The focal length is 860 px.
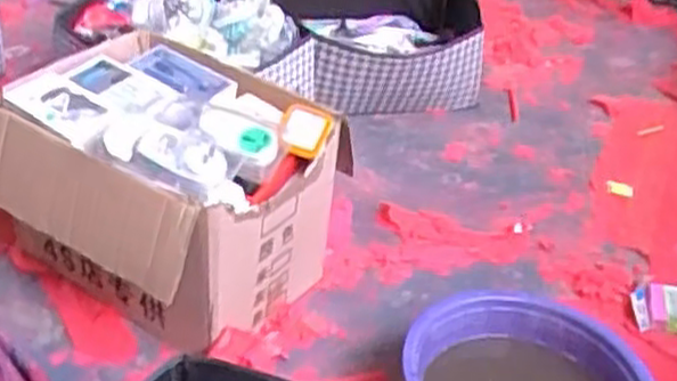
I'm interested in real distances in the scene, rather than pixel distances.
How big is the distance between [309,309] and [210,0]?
2.062 feet

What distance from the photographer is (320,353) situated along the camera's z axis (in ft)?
3.828

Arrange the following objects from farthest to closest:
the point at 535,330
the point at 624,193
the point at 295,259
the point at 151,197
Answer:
the point at 624,193, the point at 295,259, the point at 535,330, the point at 151,197

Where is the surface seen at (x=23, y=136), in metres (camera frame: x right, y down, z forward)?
(-0.407, -0.070, 1.095)

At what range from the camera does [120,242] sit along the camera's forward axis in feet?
3.403

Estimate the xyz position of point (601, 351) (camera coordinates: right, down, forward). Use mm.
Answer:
(320, 197, 1052)

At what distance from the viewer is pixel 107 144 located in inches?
42.13

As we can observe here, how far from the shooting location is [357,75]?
1752mm

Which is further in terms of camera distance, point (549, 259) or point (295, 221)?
point (549, 259)

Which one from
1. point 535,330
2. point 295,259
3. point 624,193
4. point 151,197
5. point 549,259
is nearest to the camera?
point 151,197

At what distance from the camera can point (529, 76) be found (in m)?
2.000

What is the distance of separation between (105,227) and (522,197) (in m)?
0.787

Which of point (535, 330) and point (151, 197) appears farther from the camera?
point (535, 330)

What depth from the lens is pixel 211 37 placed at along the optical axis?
1574 millimetres

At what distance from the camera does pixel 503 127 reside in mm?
1723

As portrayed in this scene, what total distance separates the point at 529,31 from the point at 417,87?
2.232 feet

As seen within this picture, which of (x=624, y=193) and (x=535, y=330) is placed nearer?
(x=535, y=330)

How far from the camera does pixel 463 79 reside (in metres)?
1.656

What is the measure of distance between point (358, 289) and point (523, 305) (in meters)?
0.270

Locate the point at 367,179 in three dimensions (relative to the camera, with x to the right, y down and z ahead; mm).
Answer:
(52, -19, 1544)

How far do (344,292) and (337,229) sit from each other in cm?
13.8

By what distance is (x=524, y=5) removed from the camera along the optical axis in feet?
7.791

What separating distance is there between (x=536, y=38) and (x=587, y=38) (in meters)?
0.159
